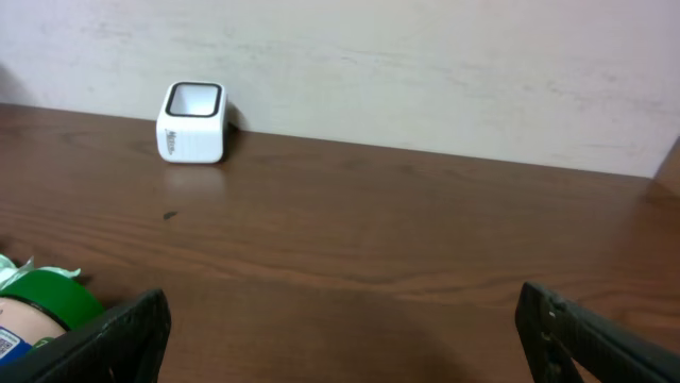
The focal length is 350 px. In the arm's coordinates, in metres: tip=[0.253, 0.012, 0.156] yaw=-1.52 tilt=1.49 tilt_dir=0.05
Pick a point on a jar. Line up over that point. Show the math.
Jar: pixel (48, 304)
Where the gripper would land: below the image
Gap right in the image ≈ -0.168 m
Gap up in the image ≈ 0.079 m
Image right, in the arm's axes = (cos(yaw), sin(yaw)) = (cos(-1.52), sin(-1.52)) = (0.051, -0.999)
Image up, in the arm's axes = (-sin(yaw), cos(yaw)) = (0.999, 0.051)
Move = gap right × image right + gap up × image up = -0.168 × (0.051, -0.999) + 0.079 × (0.999, 0.051) = (0.070, 0.172) m
New position = tip + move = (0.253, 0.012) + (0.070, 0.172) = (0.323, 0.184) m
Length of the move = √(0.070² + 0.172²) = 0.186 m
Lined up before the move (within 0.02 m)? 0.186 ≥ 0.02, so no
